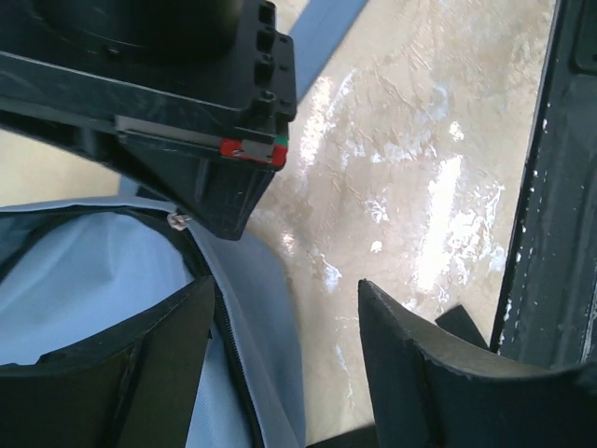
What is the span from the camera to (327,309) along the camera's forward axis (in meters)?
0.32

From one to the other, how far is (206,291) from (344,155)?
0.22 metres

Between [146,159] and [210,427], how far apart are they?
0.14m

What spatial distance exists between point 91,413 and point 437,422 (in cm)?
6.0

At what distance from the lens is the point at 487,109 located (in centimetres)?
31.3

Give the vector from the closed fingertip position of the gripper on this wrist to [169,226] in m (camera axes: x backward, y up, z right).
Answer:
(-0.056, 0.025, -0.068)

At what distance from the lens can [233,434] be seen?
7.88 inches

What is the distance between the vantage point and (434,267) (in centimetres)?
31.1

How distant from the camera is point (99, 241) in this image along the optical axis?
247 mm

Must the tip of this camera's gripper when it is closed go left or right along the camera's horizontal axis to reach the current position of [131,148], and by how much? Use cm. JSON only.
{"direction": "left", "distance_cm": 5.6}

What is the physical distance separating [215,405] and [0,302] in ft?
0.64

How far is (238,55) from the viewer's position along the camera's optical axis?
0.11 m

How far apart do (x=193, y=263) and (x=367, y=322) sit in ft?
0.39

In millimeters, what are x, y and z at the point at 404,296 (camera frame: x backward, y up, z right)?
(-313, -60, 86)

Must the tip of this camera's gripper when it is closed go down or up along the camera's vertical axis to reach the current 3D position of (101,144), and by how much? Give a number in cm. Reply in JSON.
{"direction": "up", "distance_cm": 5.2}

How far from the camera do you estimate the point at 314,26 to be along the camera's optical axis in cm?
33.3

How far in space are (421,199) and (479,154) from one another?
6.3 centimetres

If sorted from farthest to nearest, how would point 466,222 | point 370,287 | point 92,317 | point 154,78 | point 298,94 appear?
point 298,94, point 466,222, point 92,317, point 370,287, point 154,78

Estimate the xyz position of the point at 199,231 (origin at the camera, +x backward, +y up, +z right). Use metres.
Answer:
(-0.199, -0.003, -0.058)

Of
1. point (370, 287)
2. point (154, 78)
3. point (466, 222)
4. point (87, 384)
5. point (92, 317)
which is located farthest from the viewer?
point (466, 222)

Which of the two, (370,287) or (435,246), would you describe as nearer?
(370,287)

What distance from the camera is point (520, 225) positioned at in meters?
0.30

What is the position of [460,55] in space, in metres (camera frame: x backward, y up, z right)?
(-0.318, 0.151, 0.138)

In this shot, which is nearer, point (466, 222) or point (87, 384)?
point (87, 384)

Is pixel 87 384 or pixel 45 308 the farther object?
pixel 45 308

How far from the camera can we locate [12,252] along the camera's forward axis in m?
0.28

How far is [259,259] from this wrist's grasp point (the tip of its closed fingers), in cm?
15.1
